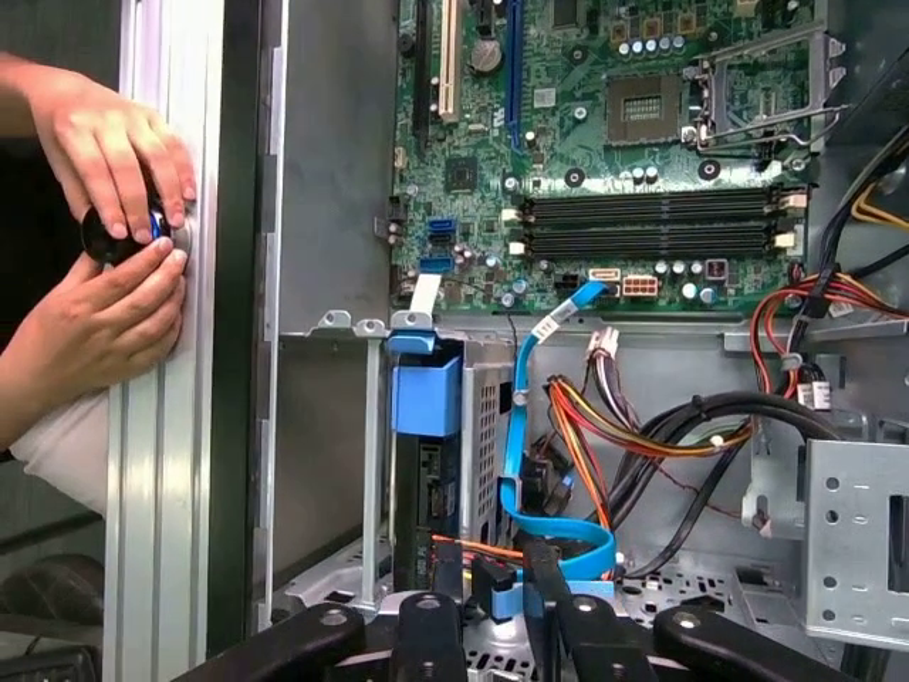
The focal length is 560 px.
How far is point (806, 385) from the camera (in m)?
0.28
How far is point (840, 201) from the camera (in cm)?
30.5
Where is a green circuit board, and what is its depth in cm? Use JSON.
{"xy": [591, 64], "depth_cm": 34.0}
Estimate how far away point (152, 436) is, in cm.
47.2
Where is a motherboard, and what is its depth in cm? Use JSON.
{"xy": [617, 142], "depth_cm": 33.2}
